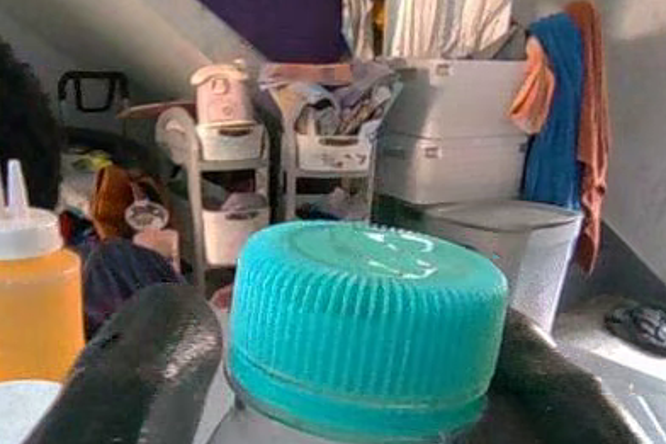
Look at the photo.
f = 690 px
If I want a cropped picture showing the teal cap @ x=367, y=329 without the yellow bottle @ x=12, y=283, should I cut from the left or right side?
Left.
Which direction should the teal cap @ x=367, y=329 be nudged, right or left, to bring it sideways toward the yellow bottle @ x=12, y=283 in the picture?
Left.
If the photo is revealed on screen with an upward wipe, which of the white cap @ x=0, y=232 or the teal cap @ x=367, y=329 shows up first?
The teal cap.
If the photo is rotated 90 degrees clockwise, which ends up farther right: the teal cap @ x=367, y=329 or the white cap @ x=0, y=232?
The white cap.
